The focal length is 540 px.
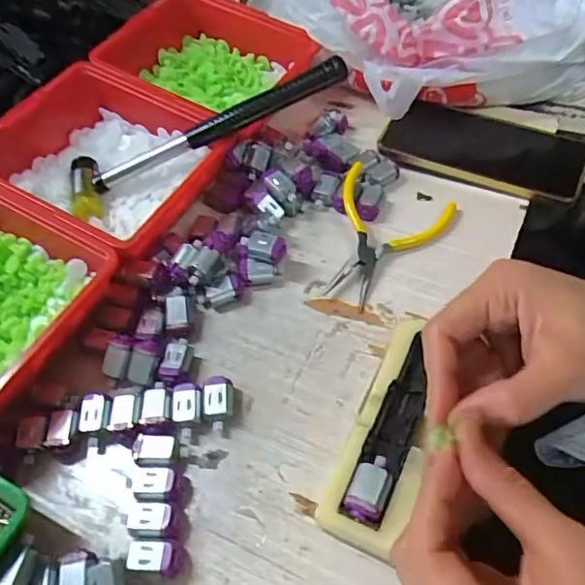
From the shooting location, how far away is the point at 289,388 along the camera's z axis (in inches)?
14.05

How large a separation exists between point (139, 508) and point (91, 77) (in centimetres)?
36.3

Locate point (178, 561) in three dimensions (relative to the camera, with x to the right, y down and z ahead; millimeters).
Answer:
(-61, 145, 294)

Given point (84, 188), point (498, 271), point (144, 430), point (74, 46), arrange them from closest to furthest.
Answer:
point (498, 271), point (144, 430), point (84, 188), point (74, 46)

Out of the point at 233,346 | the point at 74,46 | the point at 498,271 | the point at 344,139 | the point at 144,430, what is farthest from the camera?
the point at 74,46

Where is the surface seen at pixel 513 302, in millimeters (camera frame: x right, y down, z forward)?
(98, 5, 242)

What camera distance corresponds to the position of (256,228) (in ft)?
1.361

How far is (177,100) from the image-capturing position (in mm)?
455

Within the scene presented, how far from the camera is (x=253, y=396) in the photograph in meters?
0.355

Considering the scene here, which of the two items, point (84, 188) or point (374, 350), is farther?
point (84, 188)

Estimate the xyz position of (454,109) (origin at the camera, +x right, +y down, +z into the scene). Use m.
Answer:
(0.150, -0.169, 0.503)

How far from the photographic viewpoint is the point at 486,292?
0.804 ft

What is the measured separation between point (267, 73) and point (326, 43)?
7.6 centimetres

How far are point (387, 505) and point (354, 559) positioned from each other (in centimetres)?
3.8

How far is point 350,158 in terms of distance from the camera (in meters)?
0.467

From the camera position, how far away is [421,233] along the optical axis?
42.0 cm

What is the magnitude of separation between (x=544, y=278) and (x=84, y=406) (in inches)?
10.95

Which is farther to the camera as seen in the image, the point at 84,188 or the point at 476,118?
the point at 476,118

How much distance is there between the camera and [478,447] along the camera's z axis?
0.216 meters

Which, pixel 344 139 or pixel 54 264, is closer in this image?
pixel 54 264

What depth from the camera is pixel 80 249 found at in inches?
15.29

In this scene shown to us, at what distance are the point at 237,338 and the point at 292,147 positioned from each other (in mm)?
179

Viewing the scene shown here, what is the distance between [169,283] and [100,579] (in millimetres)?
191
